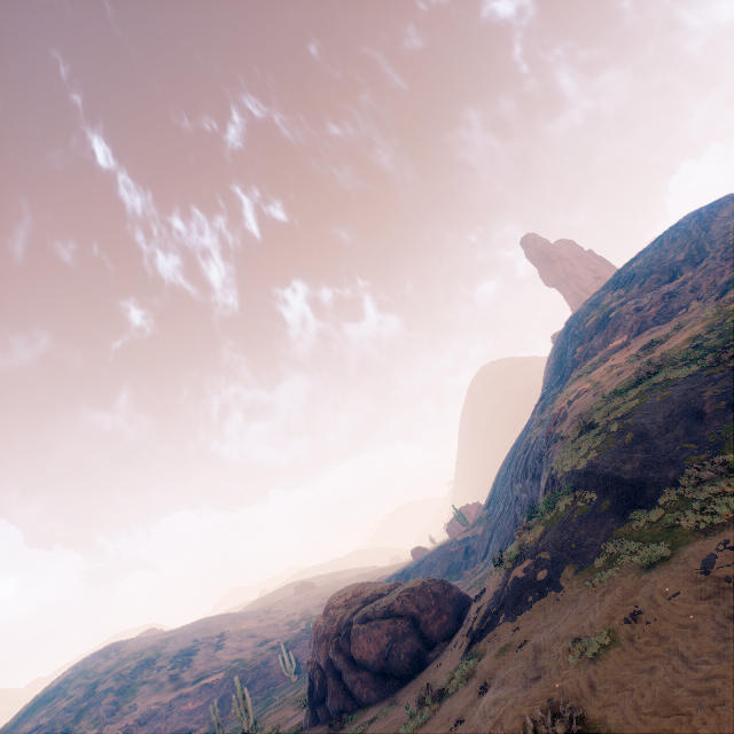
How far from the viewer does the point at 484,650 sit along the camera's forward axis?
1316cm

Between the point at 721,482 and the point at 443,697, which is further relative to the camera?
the point at 443,697

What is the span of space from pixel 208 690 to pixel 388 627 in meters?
49.2

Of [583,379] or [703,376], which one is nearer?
[703,376]

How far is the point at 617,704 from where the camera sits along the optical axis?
23.4ft

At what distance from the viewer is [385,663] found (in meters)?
17.2

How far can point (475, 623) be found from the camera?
14.9 metres

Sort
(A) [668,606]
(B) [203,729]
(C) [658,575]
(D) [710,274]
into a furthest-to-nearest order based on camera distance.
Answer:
(B) [203,729]
(D) [710,274]
(C) [658,575]
(A) [668,606]

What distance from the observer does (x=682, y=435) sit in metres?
14.4

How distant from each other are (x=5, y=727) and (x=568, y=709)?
98030 mm

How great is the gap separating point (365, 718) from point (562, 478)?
1372 cm

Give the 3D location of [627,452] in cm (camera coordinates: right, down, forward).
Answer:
(1095, 358, 1540)

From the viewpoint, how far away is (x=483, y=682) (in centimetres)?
1134

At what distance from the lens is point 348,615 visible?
65.9 ft

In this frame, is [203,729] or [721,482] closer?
[721,482]

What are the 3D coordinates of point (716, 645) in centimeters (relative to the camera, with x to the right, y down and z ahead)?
(665, 530, 699)

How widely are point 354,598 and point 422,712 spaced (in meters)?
9.88

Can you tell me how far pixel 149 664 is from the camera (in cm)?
5950

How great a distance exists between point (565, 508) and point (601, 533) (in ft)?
8.00

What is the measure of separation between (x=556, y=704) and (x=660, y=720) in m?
2.40

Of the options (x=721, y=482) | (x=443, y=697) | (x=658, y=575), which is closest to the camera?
(x=658, y=575)

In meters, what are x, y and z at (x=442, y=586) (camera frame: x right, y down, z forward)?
(3.84, 11.24, 18.78)

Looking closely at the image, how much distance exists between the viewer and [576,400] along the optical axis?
29438 mm
